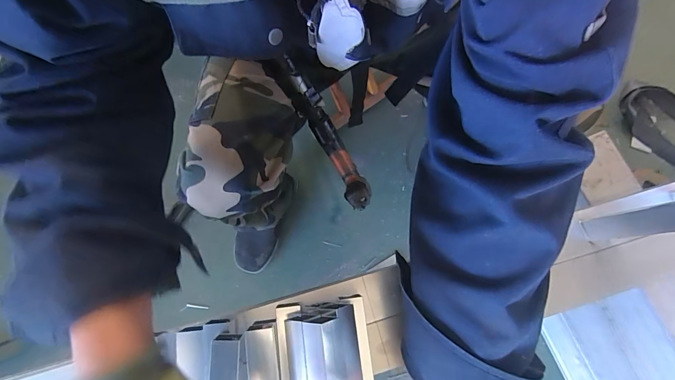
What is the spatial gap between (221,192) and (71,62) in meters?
0.191

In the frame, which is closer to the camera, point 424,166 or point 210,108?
point 424,166

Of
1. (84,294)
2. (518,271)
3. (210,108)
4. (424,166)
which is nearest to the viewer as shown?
(84,294)

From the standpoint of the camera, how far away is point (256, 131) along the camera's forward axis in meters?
0.422

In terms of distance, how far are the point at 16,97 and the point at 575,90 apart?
37.4 cm

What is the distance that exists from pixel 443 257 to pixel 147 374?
0.750 ft

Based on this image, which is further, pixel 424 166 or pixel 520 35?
pixel 424 166

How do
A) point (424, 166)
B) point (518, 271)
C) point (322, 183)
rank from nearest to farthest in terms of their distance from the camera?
point (518, 271)
point (424, 166)
point (322, 183)

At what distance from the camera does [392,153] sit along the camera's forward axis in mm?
921

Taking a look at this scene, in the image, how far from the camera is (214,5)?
264mm

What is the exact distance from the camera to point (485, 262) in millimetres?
275

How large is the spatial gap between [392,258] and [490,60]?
0.654 m

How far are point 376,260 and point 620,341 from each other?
480 millimetres

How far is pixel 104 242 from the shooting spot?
22.4 centimetres

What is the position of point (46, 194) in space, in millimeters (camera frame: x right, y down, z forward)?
(-199, 3, 234)

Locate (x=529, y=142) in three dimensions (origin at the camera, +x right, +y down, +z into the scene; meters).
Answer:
(0.126, -0.031, 0.228)

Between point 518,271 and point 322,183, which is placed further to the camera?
point 322,183

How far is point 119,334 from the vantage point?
0.675ft

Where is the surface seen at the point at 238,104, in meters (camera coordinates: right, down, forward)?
(-0.121, -0.104, 0.422)

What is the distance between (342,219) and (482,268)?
0.609 metres

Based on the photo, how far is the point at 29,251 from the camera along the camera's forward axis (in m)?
0.217

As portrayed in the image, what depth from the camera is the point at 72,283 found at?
0.208m

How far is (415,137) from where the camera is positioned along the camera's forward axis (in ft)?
3.003
